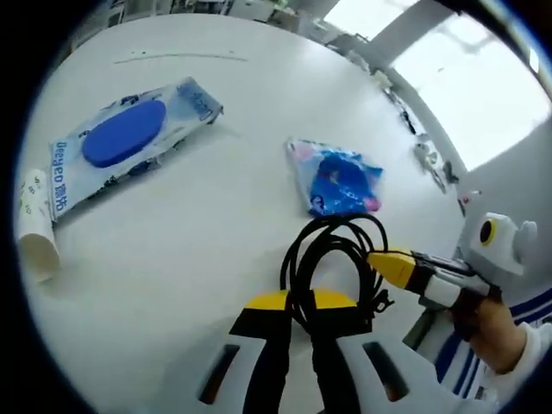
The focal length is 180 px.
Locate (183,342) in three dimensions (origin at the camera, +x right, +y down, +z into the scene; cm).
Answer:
(-8.5, 9.9, 9.4)

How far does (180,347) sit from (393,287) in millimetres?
270

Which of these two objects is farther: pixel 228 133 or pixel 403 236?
pixel 403 236

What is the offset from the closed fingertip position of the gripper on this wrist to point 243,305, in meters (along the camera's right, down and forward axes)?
(-0.038, 0.025, 0.006)

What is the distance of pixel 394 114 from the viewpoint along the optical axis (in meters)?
0.651

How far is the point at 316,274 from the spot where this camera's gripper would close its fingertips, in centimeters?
5.5

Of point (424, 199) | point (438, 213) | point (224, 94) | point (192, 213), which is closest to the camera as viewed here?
point (192, 213)

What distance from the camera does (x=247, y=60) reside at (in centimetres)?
26.6

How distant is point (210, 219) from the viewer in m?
0.144

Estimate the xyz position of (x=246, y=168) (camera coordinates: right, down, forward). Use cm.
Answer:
(-4.9, -4.5, 17.8)

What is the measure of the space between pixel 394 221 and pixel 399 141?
36.1 centimetres

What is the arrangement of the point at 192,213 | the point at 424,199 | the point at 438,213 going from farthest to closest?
the point at 438,213 > the point at 424,199 > the point at 192,213

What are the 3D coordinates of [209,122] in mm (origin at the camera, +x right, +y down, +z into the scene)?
(-86, -92, 155)

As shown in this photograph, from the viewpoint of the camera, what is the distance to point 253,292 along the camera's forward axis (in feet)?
0.454

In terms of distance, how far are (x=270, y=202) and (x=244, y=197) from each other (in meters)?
0.026

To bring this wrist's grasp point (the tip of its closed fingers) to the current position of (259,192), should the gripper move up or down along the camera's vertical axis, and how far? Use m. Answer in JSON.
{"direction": "up", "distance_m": 0.070}

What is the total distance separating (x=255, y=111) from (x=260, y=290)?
21.5cm

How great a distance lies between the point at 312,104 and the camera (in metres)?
0.295

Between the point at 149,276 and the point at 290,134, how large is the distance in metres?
0.227

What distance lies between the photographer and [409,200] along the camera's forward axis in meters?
0.352

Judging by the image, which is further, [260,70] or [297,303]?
[260,70]

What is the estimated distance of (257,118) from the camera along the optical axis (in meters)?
0.213

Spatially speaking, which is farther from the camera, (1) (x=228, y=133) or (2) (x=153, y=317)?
(1) (x=228, y=133)

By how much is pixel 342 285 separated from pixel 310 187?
11.0 cm

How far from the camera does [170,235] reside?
121 millimetres

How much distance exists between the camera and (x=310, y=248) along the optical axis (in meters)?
0.147

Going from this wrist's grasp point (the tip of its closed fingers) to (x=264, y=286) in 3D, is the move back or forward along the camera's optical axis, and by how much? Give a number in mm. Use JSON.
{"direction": "forward", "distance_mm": 21}
